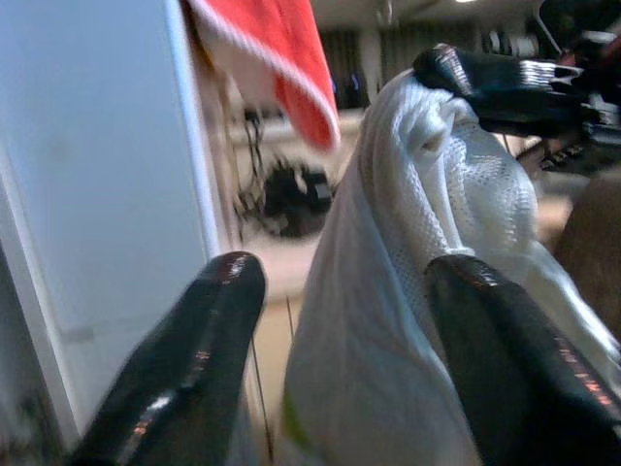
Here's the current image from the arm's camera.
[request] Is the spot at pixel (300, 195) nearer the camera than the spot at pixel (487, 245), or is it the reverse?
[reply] spot at pixel (487, 245)
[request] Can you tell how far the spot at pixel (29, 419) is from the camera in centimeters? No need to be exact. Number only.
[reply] 31
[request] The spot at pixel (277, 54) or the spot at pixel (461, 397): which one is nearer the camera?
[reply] spot at pixel (461, 397)
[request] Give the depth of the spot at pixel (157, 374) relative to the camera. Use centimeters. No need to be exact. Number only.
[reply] 6
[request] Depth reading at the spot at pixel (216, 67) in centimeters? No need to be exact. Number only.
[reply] 39
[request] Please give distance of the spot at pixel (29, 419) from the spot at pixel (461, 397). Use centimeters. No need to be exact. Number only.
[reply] 36
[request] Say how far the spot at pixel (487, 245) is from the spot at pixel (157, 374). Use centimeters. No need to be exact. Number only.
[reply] 15
